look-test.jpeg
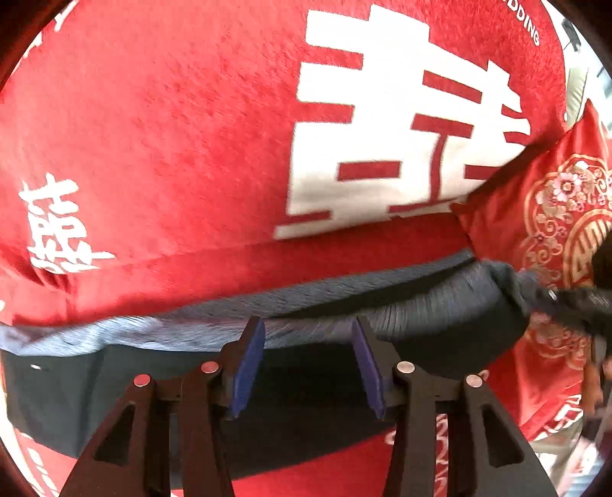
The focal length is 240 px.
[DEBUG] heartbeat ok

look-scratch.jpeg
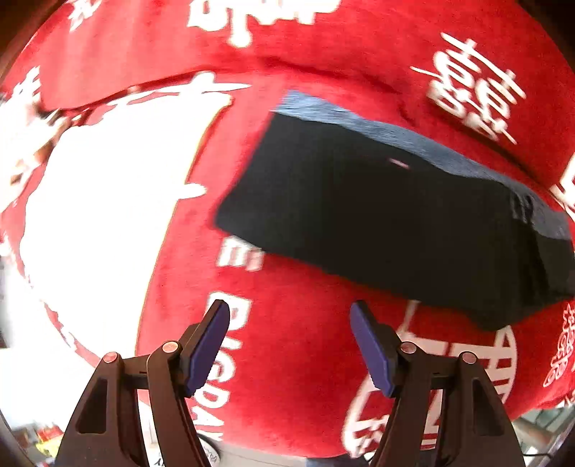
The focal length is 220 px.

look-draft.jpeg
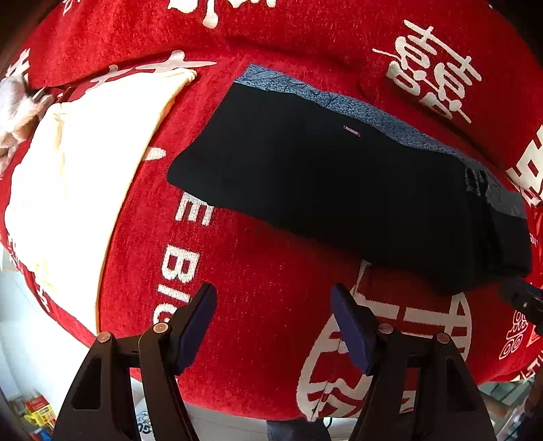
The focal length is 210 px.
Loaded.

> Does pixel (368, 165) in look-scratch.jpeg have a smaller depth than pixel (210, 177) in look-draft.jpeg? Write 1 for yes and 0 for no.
0
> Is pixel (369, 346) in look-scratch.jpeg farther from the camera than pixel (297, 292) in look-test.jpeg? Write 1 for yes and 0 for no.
0
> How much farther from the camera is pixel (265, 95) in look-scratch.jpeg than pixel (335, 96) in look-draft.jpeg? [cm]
6.8 centimetres.
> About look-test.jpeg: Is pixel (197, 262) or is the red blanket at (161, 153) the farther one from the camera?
Pixel (197, 262).
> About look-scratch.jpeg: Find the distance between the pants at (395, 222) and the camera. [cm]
20.4 centimetres.
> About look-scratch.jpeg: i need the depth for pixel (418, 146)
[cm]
21.8 centimetres.
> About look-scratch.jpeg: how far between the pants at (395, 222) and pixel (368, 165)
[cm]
6.7 centimetres.
